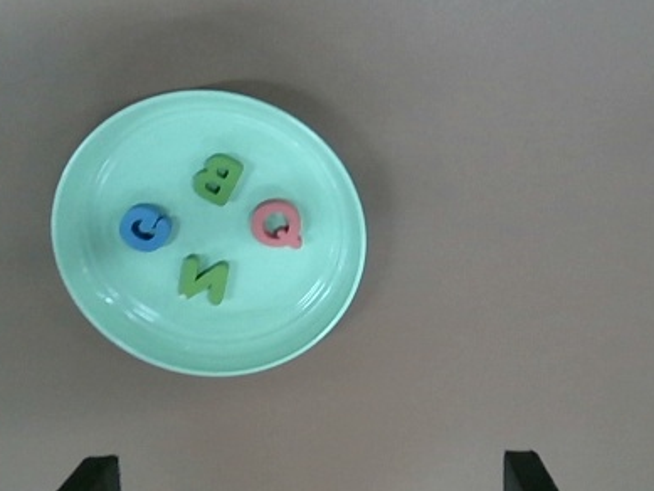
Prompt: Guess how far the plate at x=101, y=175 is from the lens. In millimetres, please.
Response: ~419 mm.

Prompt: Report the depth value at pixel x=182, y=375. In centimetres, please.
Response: ~49.1 cm.

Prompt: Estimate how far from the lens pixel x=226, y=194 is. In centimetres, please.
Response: ~42.3 cm.

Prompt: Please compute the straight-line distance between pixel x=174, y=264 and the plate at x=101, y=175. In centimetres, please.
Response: ~7.6 cm.

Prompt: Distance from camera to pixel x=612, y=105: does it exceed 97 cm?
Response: No.

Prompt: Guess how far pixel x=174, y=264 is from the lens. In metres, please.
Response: ~0.449 m.

